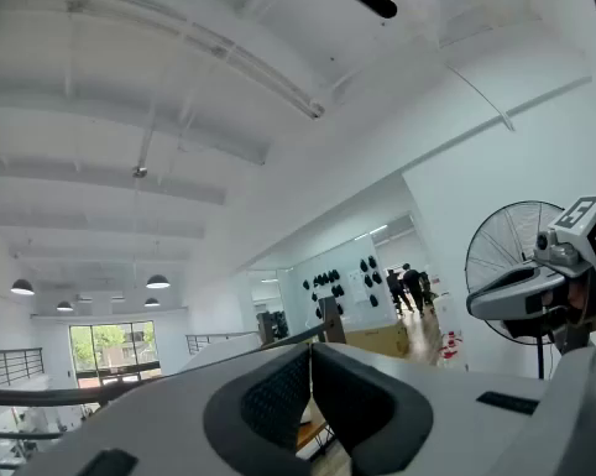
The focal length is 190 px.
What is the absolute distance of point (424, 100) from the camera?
1311 mm

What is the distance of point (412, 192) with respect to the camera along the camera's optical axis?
1.466 meters

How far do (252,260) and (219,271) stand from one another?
4.137 ft

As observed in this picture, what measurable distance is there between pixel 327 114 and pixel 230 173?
201.2 cm

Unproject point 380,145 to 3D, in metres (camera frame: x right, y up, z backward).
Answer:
(0.778, 0.907, -1.622)

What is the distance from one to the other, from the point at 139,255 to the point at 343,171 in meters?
5.620

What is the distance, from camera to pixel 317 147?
2.199 m

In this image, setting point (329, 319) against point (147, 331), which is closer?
point (329, 319)

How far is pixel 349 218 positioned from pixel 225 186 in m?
2.645

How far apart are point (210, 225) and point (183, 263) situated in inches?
90.09

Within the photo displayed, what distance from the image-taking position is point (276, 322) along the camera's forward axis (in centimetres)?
569.8

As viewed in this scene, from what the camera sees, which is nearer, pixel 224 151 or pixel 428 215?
pixel 428 215

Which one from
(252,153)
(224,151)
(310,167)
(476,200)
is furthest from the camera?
(252,153)

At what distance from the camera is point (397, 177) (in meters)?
1.602

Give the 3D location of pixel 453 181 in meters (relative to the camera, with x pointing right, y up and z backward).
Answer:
(1.255, 0.491, -1.228)

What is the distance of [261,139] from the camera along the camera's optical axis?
107.01 inches

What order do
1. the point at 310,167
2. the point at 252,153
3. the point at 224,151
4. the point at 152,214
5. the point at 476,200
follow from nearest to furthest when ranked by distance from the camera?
1. the point at 476,200
2. the point at 310,167
3. the point at 224,151
4. the point at 252,153
5. the point at 152,214

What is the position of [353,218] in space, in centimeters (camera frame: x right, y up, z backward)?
(118.6, 43.9, -393.5)

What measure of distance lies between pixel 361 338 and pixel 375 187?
8.855 feet

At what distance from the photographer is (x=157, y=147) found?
228.9cm

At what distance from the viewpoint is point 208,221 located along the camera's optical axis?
4.470 meters

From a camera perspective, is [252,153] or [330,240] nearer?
[252,153]

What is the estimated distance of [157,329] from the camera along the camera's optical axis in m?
5.196
